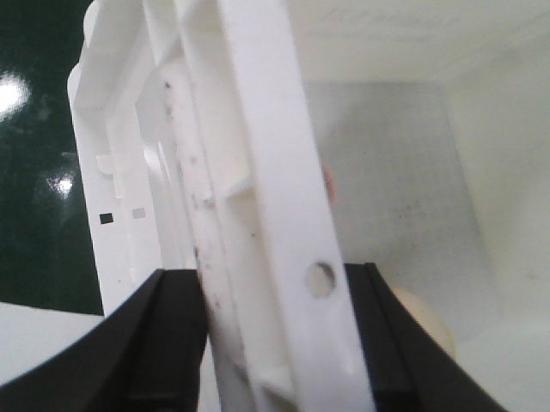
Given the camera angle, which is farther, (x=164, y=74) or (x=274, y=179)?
(x=164, y=74)

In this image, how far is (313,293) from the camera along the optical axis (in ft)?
0.230

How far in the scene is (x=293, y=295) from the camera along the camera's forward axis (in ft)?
0.227

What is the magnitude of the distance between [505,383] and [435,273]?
0.354ft

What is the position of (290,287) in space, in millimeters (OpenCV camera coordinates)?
(4, 16, 69)

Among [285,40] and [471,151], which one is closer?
[285,40]

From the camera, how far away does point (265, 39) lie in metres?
0.082

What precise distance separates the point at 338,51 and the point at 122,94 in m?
0.161

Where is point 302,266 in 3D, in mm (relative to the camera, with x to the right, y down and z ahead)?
(6, 13, 71)

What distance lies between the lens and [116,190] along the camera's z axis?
1.129 ft

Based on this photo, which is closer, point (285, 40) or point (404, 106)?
point (285, 40)

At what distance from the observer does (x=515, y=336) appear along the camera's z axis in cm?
37.6

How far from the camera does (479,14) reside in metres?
0.315

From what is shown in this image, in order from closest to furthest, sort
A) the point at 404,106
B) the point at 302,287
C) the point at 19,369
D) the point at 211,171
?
the point at 302,287 < the point at 211,171 < the point at 19,369 < the point at 404,106

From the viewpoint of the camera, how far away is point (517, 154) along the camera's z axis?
0.375 metres

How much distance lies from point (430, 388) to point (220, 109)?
0.258 feet

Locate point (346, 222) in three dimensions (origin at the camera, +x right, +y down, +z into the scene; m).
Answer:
(0.071, 0.031, 0.367)

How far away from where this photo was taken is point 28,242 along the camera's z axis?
34.3 centimetres

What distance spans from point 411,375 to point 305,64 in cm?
28.9

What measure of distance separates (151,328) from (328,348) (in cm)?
4.0

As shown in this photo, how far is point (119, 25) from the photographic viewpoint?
0.187 m

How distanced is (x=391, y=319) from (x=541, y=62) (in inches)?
14.04

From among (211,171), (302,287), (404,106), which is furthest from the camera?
(404,106)
